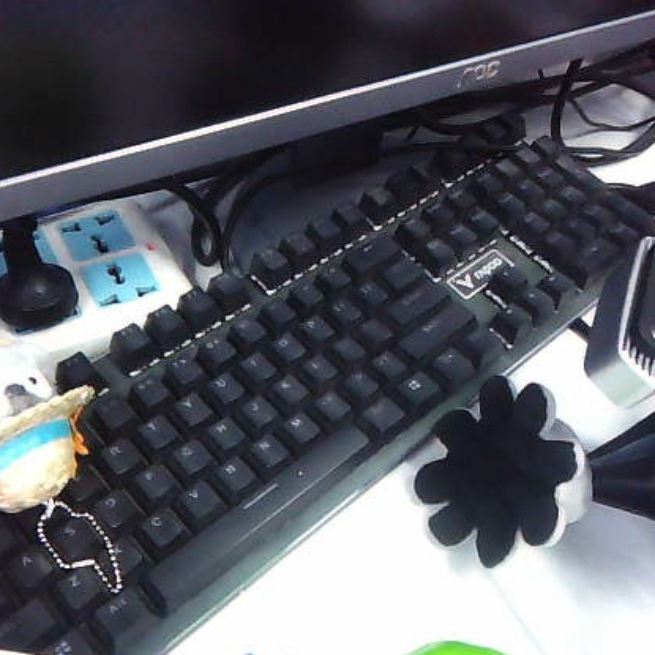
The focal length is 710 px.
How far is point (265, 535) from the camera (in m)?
0.311
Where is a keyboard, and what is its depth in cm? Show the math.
Location: (256, 403)
Edges: (202, 289), (330, 516)
Size in pixels = sqrt((330 - 202)**2 + (516 - 289)**2) = 261 px
Actual size ~ 13.1 cm
Depth = focal length * actual size / size in pixels = 710 * 13.1 / 261 = 35.6 cm
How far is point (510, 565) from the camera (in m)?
0.341
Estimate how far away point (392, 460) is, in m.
0.348
